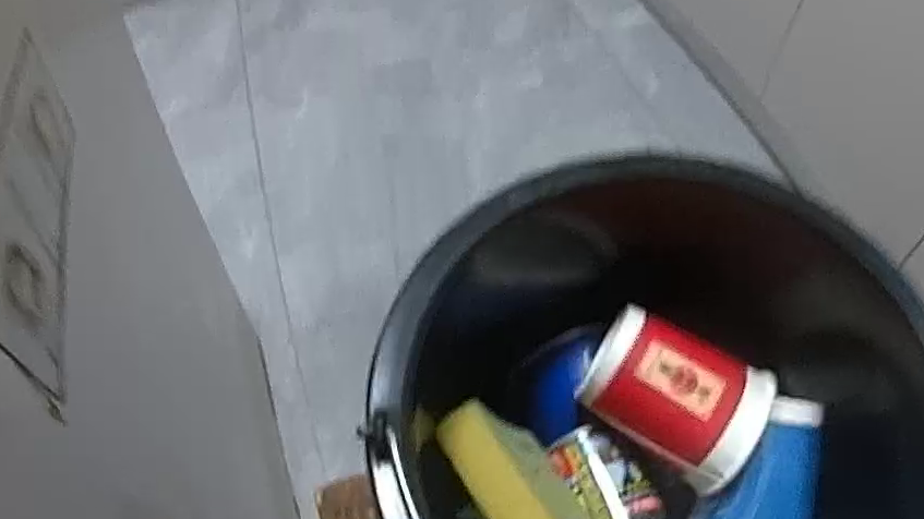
### If a marble started at the red paper cup and rolled straight toward the left edge of the photo, would it cross the photo's centre line?
yes

### In a top-bottom mirrored copy of this photo, which side shows the red paper cup, left or right?
right

